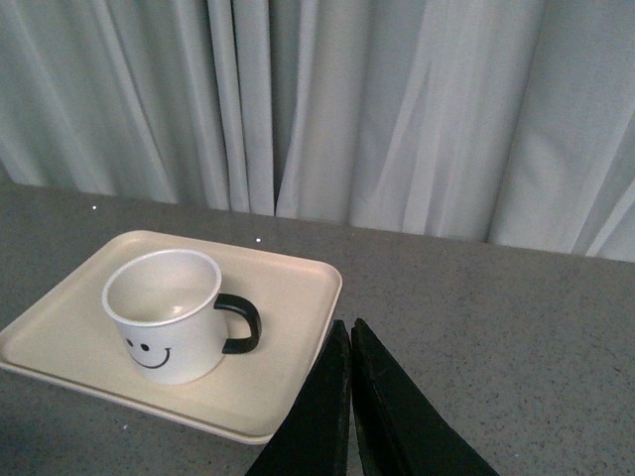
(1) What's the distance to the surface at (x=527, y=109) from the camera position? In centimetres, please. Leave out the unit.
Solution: 42.4
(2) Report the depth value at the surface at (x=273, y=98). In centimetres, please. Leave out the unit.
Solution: 49.0
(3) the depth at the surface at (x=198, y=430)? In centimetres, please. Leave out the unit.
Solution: 31.4
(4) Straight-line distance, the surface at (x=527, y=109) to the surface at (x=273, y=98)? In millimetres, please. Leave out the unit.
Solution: 292
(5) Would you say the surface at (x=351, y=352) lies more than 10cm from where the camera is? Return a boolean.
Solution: False
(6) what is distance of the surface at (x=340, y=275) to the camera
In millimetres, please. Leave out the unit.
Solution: 456
